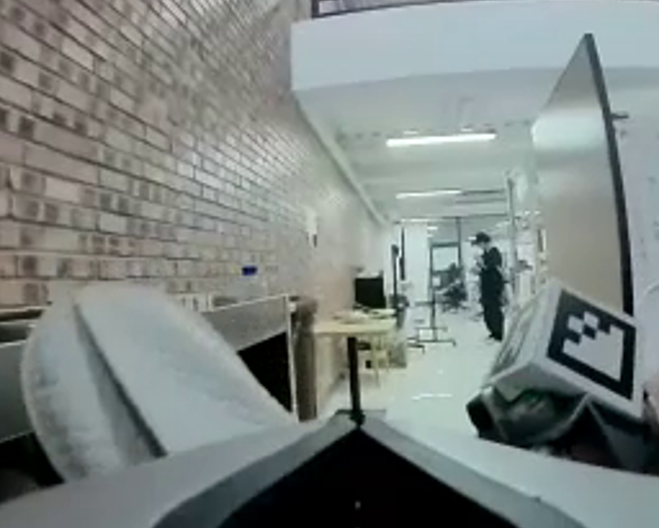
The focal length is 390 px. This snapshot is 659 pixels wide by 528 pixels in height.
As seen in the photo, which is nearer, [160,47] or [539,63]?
[160,47]

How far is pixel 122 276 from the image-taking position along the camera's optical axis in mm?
1061

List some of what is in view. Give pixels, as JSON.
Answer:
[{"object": "slipper", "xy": [137, 377]}]

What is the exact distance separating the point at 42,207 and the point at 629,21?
12.245 feet

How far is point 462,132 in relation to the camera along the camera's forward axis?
383.7 centimetres

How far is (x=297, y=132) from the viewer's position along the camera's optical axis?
290.3 cm

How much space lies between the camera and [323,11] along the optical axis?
2992 millimetres

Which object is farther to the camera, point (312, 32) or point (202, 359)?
point (312, 32)

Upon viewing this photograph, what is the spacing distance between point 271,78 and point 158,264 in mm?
1653

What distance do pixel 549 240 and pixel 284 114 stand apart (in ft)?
6.249

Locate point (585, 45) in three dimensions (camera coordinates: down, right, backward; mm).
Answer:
(-696, 817, -983)

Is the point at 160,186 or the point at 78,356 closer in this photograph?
the point at 78,356

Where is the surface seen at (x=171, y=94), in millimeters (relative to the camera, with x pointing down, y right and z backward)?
(-609, -582, -1289)

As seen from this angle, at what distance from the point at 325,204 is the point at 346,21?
1.712 m

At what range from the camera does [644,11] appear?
7.078ft

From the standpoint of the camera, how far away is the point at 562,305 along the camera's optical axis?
18.6 centimetres

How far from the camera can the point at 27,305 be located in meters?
0.738

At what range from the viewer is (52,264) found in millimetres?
815
